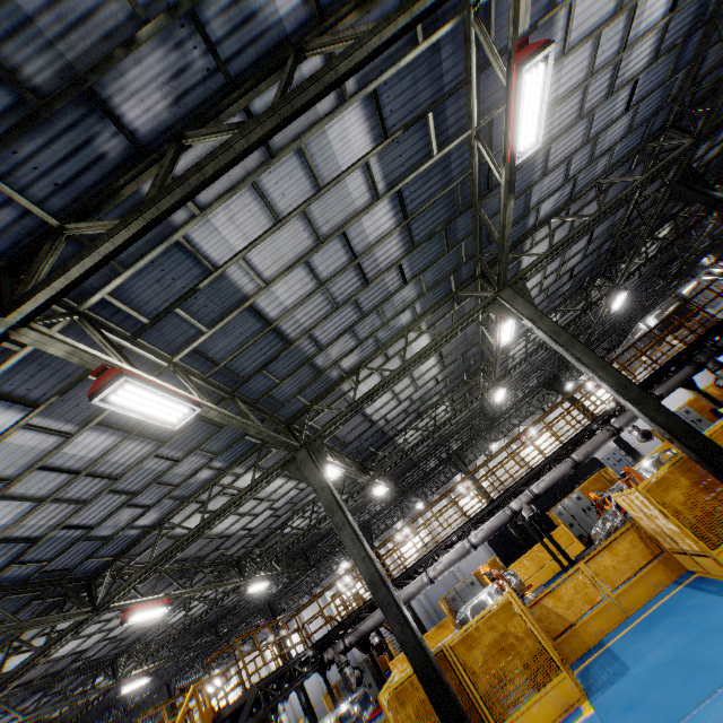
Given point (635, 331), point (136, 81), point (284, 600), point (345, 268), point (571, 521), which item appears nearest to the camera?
point (136, 81)

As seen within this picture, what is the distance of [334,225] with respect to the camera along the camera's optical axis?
23.3ft

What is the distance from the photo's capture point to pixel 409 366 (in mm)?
10672

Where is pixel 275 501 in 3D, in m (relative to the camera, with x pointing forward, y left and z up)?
(15.14, 3.62, -5.84)

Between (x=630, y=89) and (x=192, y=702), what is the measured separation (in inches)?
2154

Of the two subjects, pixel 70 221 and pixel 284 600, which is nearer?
pixel 70 221

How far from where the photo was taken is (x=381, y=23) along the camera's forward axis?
421cm

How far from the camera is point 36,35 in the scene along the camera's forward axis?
3535 mm

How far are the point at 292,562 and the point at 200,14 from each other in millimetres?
24142

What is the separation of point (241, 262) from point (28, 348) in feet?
11.2

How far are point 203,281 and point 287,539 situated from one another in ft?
58.8

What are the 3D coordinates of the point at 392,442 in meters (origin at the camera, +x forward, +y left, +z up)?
(18.59, -1.60, -4.15)

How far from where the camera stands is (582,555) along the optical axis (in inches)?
650

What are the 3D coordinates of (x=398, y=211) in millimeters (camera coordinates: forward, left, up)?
(7773, -789, 3219)

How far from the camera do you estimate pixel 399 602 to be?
8.34 meters

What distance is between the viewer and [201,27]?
4.08 meters

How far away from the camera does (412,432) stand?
19.3 metres

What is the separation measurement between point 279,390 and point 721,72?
16.7 metres

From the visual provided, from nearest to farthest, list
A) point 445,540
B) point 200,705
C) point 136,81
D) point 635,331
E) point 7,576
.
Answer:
point 136,81
point 7,576
point 200,705
point 445,540
point 635,331

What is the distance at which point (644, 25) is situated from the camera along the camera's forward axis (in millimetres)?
7992

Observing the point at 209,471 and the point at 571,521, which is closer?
the point at 209,471

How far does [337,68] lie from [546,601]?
42.0 ft

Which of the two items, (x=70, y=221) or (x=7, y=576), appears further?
(x=7, y=576)
